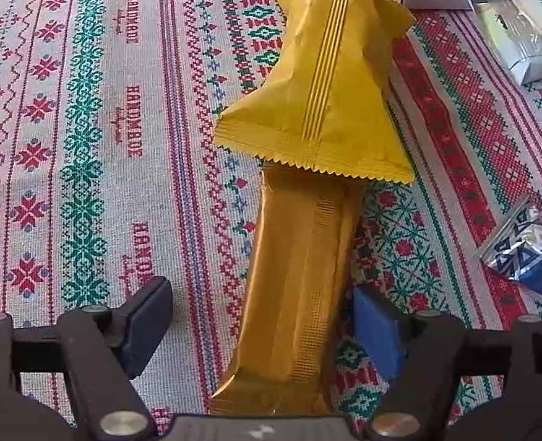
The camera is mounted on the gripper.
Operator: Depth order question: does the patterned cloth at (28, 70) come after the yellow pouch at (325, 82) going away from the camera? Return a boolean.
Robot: True
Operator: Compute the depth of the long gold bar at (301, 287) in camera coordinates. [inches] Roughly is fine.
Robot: 6 inches.
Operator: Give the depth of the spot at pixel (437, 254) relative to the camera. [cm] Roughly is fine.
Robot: 17 centimeters.
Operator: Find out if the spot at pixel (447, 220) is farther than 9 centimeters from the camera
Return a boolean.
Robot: True
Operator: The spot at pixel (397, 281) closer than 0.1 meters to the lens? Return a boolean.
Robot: False
